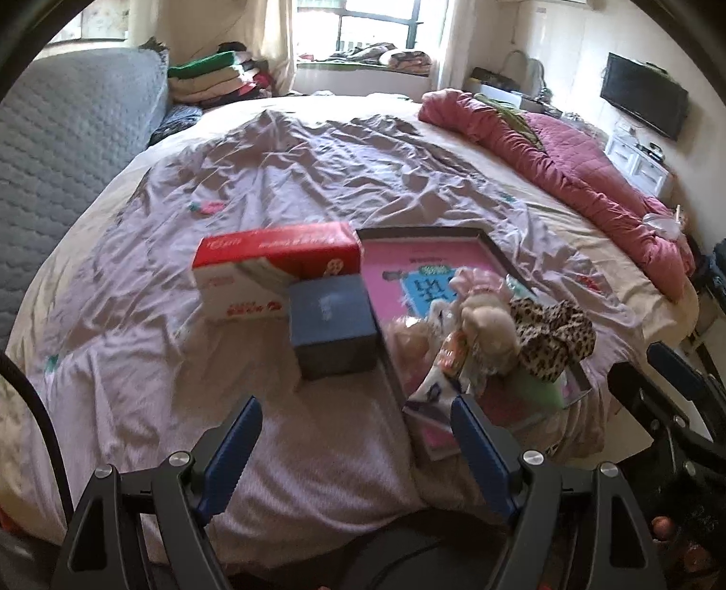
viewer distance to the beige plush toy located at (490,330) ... 20.1 cm
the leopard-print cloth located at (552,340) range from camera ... 22.6 cm
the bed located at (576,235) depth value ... 56.9 cm
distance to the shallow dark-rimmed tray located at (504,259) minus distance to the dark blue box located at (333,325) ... 14.4 cm
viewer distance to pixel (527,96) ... 203.7 cm
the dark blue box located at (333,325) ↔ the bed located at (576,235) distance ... 66.0 cm
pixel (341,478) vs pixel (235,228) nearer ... Pixel (341,478)
